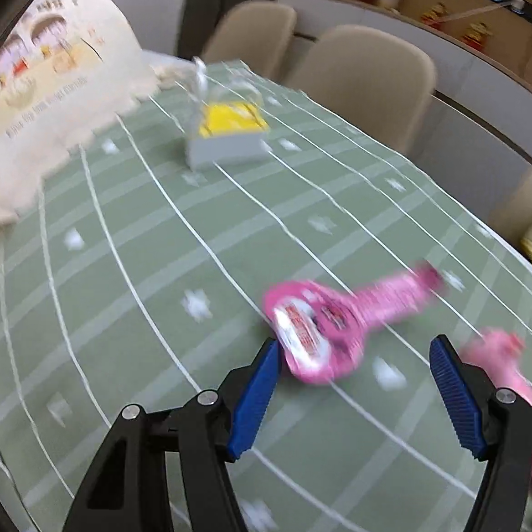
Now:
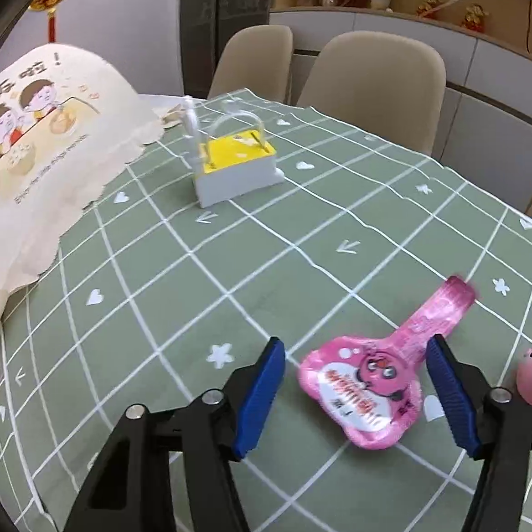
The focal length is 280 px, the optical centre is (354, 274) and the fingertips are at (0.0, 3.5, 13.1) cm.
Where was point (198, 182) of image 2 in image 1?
[191, 145]
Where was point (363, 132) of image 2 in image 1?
[347, 124]
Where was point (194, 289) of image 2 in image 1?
[178, 245]
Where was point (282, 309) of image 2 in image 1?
[259, 273]
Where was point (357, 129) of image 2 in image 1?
[342, 120]
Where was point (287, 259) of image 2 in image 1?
[270, 230]
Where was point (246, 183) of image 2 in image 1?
[234, 153]
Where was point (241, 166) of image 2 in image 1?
[235, 137]
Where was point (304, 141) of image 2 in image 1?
[292, 123]
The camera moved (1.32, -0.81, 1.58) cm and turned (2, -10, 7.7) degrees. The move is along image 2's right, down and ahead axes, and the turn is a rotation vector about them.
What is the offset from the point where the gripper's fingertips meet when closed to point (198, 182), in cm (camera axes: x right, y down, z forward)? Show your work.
In image 1: (191, 145)
Lens distortion: too large to triangulate
Estimated depth ≈ 16.9 cm
Right of the camera ≈ -11.0 cm
Down from the camera ≈ -6.5 cm
From the fingertips = (right, down, depth) - fingertips = (-11.0, -6.5, 16.9) - (0.0, 3.5, 13.1) = (-11.0, -10.0, 3.8) cm
Between the fingers? no
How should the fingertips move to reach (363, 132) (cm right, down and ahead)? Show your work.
In image 1: (347, 124)
Lens distortion: too large to triangulate
Estimated depth ≈ 29.5 cm
Right of the camera ≈ 1.1 cm
Down from the camera ≈ -16.4 cm
From the fingertips = (right, down, depth) - fingertips = (1.1, -16.4, 29.5) - (0.0, 3.5, 13.1) = (1.1, -19.9, 16.4) cm
Between the fingers? no
